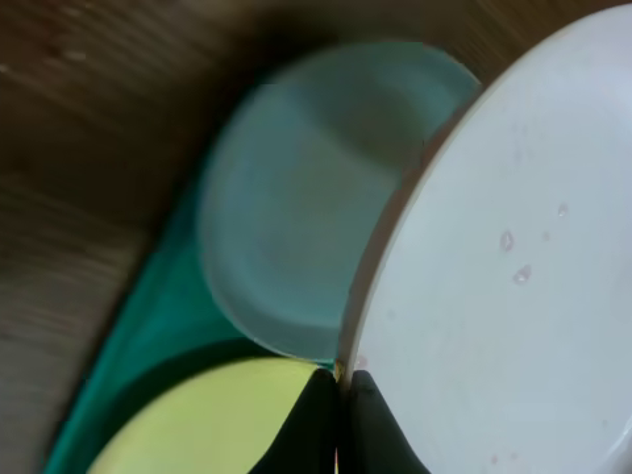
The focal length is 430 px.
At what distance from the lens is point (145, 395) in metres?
0.25

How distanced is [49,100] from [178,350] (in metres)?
0.14

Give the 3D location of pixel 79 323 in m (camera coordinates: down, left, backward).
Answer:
(0.044, 0.121, -0.226)

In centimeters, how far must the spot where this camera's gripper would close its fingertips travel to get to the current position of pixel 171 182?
16.1

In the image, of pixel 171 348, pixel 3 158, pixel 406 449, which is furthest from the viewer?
pixel 171 348

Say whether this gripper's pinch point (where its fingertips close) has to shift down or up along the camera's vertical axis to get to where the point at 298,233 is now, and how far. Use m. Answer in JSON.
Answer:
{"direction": "up", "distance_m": 0.036}

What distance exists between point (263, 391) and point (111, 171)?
157mm

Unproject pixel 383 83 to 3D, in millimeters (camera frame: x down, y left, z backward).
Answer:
(-88, -39, -243)

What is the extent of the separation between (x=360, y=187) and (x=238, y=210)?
74 millimetres

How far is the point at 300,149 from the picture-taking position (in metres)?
0.23

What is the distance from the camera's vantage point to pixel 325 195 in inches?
9.84

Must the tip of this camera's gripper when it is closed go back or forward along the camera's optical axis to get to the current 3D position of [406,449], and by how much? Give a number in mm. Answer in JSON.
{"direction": "back", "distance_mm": 35}

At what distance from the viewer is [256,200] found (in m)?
0.23

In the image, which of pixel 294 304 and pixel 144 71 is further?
pixel 294 304

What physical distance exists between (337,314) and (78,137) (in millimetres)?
174

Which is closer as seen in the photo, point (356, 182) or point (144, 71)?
point (144, 71)

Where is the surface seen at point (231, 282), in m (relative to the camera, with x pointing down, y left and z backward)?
(0.026, 0.047, -0.243)

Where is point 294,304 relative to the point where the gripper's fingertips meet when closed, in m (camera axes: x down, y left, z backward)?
(0.008, 0.018, -0.170)

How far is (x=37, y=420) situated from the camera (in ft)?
0.77

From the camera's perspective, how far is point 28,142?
0.20 metres

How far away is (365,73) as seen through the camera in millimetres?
238

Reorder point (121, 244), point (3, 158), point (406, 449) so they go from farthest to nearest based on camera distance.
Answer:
point (121, 244) > point (3, 158) > point (406, 449)

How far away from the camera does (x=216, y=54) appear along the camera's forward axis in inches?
8.34

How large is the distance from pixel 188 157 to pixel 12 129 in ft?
0.24

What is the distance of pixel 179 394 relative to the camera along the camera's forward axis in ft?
0.82

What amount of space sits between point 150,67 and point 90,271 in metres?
0.10
